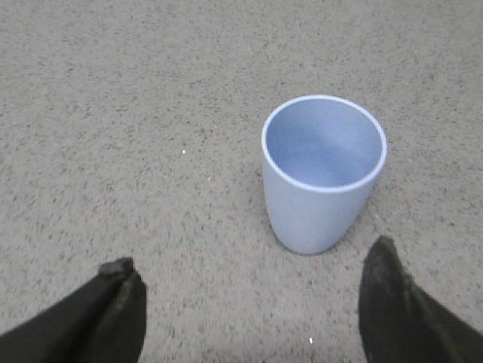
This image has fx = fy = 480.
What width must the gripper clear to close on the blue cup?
about 7.2 cm
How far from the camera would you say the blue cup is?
about 35.0 cm
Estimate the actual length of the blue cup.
about 11.2 cm
